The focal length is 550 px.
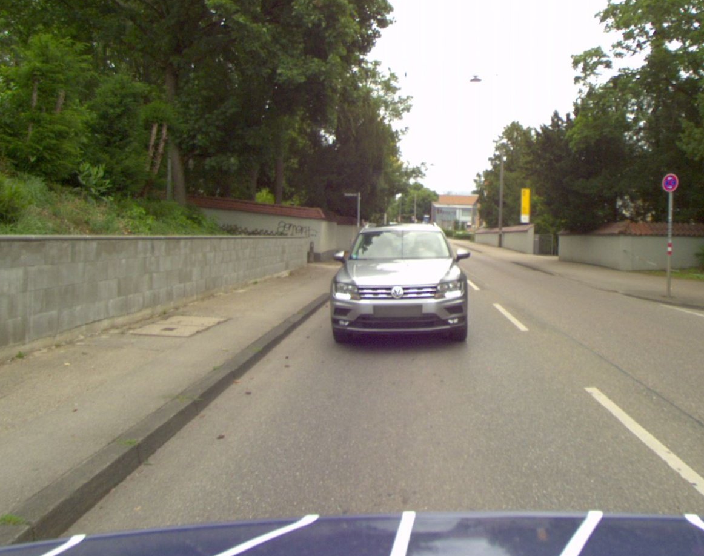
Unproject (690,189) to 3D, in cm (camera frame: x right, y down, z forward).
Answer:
(1505, -390, 2267)

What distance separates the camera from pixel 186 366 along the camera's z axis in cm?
648

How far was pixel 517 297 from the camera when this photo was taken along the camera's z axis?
13071 millimetres

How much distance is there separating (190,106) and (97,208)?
8079 millimetres

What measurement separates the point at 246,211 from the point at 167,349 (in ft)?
53.4

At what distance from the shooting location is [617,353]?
7002mm

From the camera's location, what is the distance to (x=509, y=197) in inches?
2162

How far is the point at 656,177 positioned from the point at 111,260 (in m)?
25.7

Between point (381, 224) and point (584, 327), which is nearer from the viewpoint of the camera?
point (584, 327)

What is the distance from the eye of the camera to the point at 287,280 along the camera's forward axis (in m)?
16.6

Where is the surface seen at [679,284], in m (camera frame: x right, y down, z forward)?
(10.57, 0.20, 16.73)

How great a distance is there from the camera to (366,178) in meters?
24.6

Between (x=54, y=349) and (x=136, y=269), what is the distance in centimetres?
196

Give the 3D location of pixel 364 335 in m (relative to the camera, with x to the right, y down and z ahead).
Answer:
(0.20, 0.69, 6.91)

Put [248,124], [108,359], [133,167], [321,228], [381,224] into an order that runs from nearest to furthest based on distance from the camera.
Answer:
[108,359]
[133,167]
[248,124]
[321,228]
[381,224]

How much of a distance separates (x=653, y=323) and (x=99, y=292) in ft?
29.1

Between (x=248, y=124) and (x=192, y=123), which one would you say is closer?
(x=192, y=123)

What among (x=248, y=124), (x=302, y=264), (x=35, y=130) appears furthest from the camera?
(x=302, y=264)

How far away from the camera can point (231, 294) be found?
12458 mm

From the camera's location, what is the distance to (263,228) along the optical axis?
2325cm

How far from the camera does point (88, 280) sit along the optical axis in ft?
23.3

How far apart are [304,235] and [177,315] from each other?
45.8 feet
